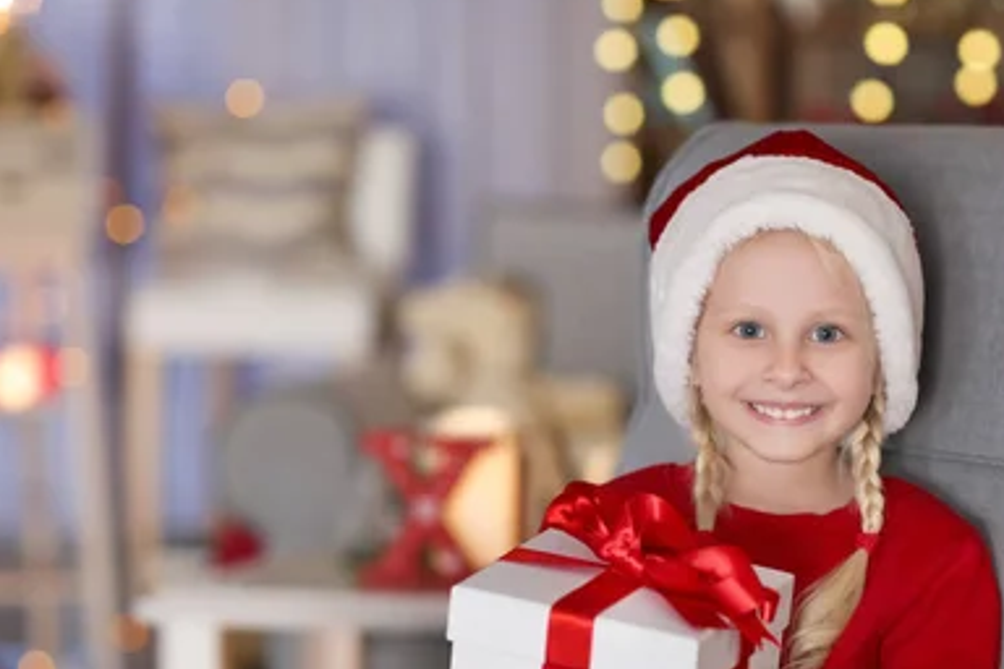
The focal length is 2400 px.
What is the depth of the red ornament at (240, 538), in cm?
297.7
